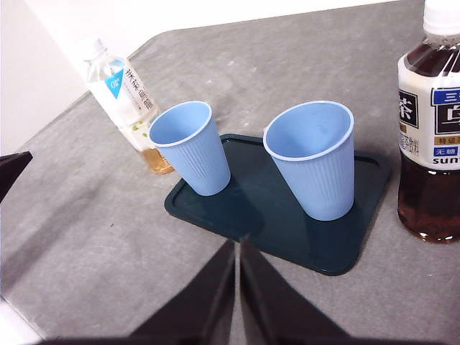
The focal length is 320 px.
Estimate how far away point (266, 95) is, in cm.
56.1
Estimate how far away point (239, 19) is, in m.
0.828
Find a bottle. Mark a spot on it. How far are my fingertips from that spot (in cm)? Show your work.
Where the fingertips would meet: at (238, 249), depth ≈ 12.3 cm
Bottle: at (113, 83), depth ≈ 40.5 cm
Forward = object depth - fingertip depth = 40.5 - 12.3 = 28.2 cm
Right of the fingertips ≈ -15.2 cm
Down from the fingertips ≈ -14.0 cm
Total distance = √(forward² + right² + down²) = √(28.2² + (-15.2)² + (-14.0)²) = 35.0 cm
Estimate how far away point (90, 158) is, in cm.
62.2
